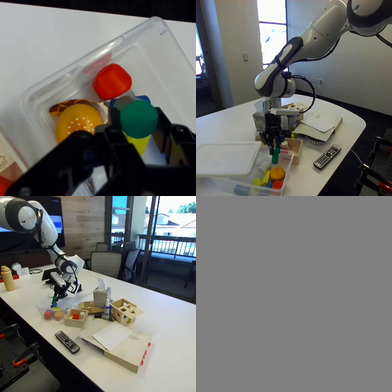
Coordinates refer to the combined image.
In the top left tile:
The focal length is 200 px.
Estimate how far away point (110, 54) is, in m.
0.237
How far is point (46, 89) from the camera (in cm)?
20.4
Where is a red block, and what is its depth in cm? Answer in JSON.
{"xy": [112, 82], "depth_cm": 29.0}
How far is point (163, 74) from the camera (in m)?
0.309
